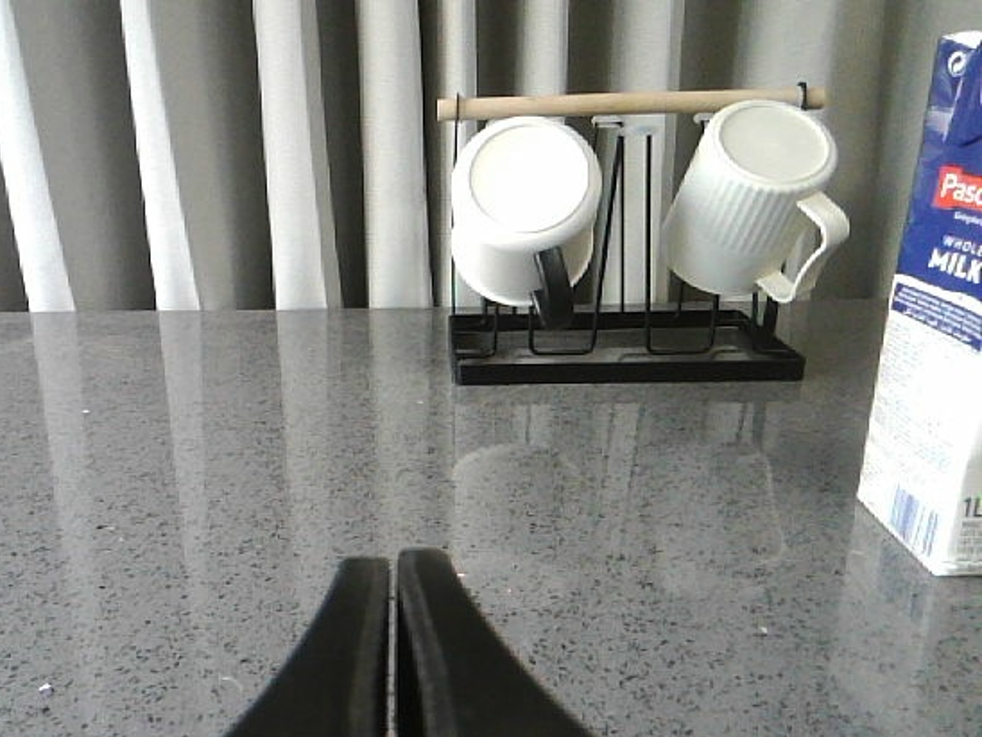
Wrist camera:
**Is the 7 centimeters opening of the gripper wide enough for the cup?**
nope

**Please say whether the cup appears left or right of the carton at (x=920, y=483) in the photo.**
left

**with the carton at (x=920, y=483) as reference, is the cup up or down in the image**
up

